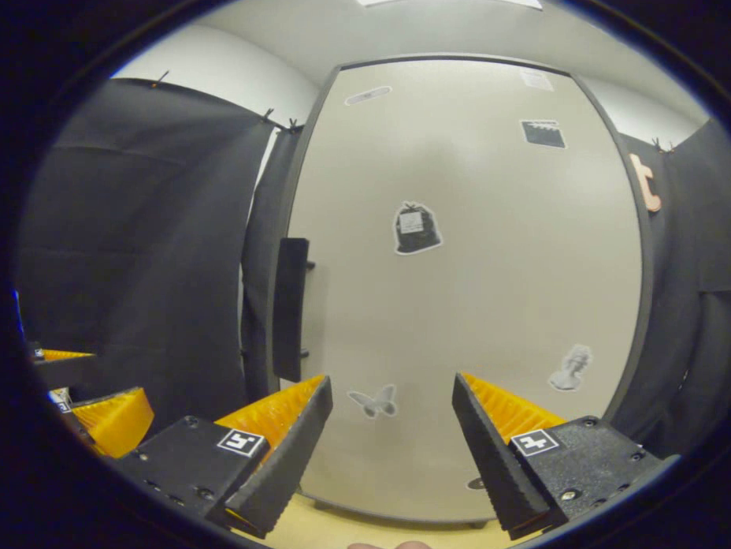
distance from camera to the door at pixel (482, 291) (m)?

Somewhere near 0.175 meters.

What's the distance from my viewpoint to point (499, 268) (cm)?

Point (499, 268) sits about 17.1 centimeters away.

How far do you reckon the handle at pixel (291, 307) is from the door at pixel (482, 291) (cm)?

It's about 14.9 centimeters.

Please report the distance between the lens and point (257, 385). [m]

Depth: 0.750 meters.

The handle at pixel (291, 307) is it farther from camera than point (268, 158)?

No

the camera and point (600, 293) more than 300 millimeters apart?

No

